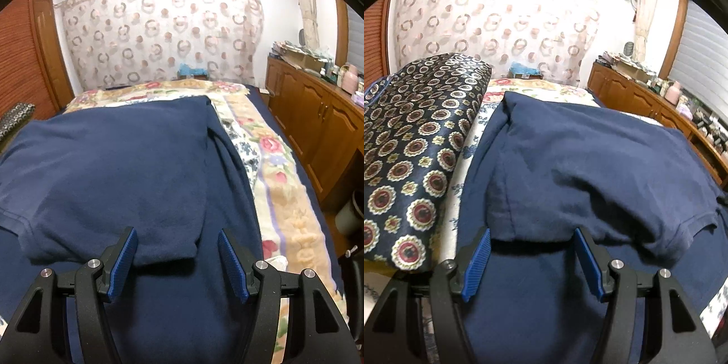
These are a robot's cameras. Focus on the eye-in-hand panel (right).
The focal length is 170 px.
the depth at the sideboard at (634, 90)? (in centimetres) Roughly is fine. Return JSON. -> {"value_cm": 133}
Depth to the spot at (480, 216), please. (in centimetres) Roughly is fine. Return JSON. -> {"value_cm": 13}
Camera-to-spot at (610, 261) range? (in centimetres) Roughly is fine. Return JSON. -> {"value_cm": 8}
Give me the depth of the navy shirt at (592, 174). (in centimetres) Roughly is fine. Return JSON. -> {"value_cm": 16}
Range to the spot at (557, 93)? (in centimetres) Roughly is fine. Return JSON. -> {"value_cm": 113}
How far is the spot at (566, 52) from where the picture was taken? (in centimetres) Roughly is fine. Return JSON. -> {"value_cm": 157}
